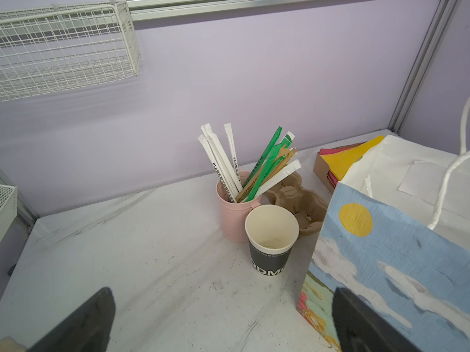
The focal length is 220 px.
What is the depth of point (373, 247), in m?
0.195
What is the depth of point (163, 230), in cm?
51.3
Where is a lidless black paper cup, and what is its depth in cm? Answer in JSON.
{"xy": [271, 225], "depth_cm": 41.4}
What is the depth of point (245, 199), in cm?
42.9
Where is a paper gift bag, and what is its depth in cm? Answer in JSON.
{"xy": [467, 312], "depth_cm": 15.3}
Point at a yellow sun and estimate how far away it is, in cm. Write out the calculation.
Pixel: (355, 217)
Endpoints: (350, 203), (361, 236)
Size in the image = sqrt((361 - 350)**2 + (236 - 203)**2) = 35 px
Actual size ~ 3.0 cm
Depth = focal length * actual size / size in the image = 220 * 3.0 / 35 = 18.9 cm
